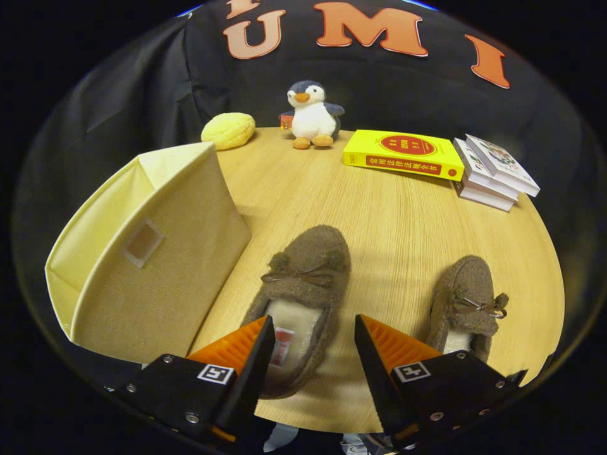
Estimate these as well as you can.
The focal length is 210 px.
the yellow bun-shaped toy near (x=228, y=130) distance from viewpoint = 51.3 centimeters.
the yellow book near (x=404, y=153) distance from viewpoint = 37.3 centimeters.
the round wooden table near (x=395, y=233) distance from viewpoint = 30.2 centimeters.
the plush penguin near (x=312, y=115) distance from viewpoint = 46.7 centimeters.
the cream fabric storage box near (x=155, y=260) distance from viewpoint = 15.2 centimeters.
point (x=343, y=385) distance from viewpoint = 16.1 centimeters.
